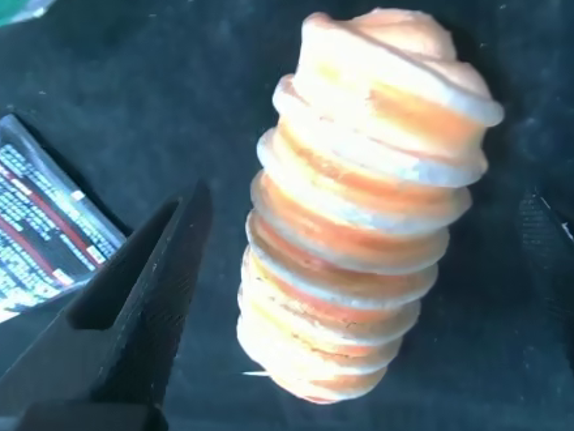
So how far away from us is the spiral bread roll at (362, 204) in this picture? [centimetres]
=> around 11 cm
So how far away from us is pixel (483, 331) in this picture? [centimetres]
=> around 17 cm
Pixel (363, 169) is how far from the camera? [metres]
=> around 0.10 m
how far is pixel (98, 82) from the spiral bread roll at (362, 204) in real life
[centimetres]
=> around 10 cm
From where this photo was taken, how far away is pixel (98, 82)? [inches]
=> around 6 in
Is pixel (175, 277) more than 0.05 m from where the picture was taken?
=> yes
